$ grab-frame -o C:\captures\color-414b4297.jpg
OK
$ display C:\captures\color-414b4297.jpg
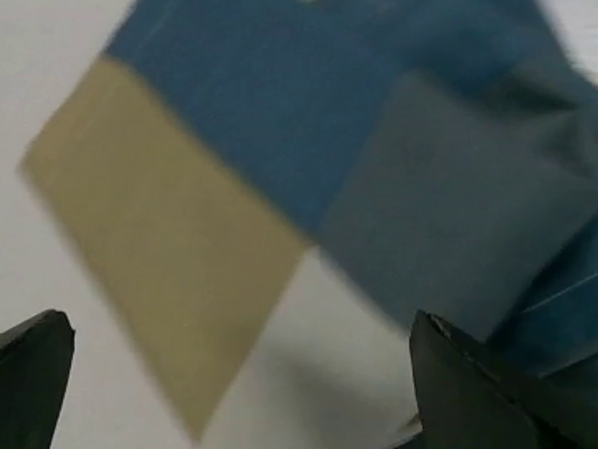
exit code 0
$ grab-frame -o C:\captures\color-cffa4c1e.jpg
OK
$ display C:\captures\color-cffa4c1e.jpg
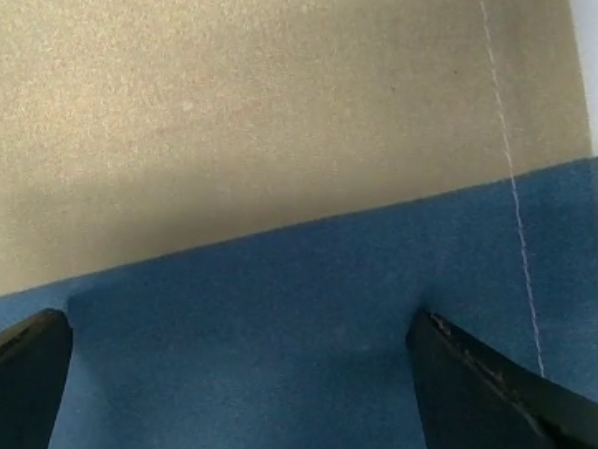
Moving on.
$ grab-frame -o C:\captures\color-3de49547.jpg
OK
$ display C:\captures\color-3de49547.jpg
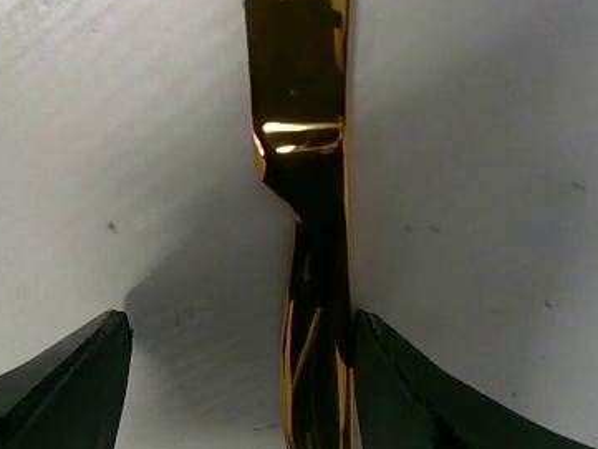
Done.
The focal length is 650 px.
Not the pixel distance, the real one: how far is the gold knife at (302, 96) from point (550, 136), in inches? 1.9 inches
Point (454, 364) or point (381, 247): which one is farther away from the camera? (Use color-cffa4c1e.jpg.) point (381, 247)
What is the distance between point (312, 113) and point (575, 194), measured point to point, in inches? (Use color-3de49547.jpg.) 2.2 inches
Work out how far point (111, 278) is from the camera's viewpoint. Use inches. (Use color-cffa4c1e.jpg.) 5.8 inches
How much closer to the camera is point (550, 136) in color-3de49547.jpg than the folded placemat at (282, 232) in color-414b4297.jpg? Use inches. 4.3 inches
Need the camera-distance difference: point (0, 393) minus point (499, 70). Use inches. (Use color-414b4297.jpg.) -3.7 inches
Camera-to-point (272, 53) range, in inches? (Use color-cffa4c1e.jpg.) 5.1 inches
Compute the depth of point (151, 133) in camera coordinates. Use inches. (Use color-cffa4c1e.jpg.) 5.4 inches
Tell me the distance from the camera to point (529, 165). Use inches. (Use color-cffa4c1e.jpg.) 5.3 inches
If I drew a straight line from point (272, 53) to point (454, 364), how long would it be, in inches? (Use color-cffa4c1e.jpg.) 2.7 inches
